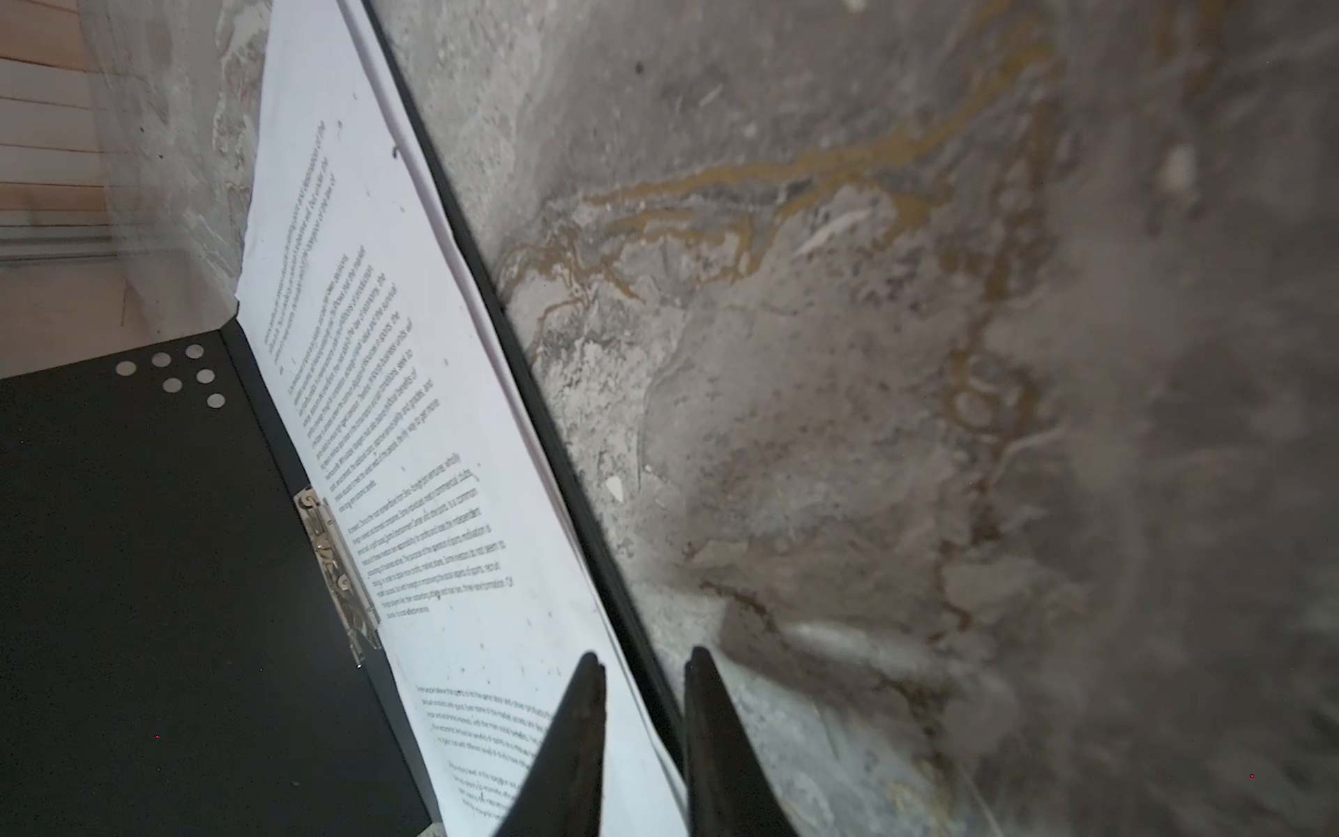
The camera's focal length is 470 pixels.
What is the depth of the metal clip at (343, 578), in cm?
24.8
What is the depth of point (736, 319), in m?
0.077
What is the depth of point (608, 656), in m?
0.119
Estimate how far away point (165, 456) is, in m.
0.238
